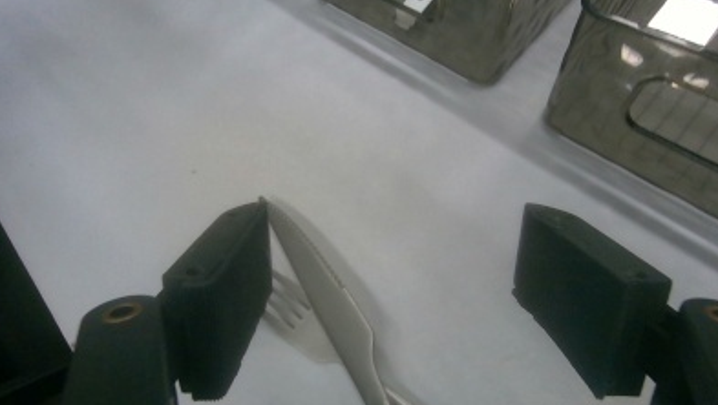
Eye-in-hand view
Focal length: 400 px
The distance from the camera to pixel column 475, row 185 is 210 mm.
Pixel column 126, row 44 has a depth from the camera of 304 mm.
From the viewpoint of this photo, pixel column 103, row 88 is 289 mm away.
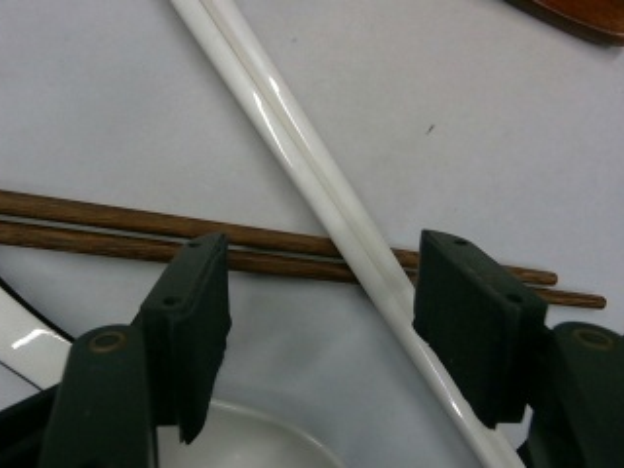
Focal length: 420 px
The distance from the camera to pixel column 61, row 353 is 108 mm.
Pixel column 266, row 123 has a depth from the camera of 129 mm.
From the viewpoint of this photo, pixel column 217, row 176 is 125 mm away.
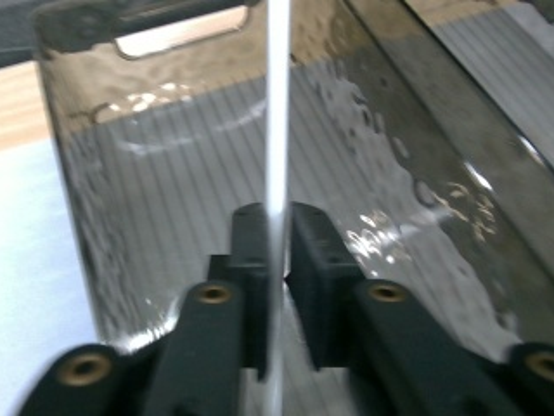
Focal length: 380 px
The distance from the camera to pixel column 348, row 70 is 217 mm.
Pixel column 277, row 174 has a depth from the camera of 89 mm.
From the viewpoint of this photo, pixel column 402, row 75 is 180 mm away.
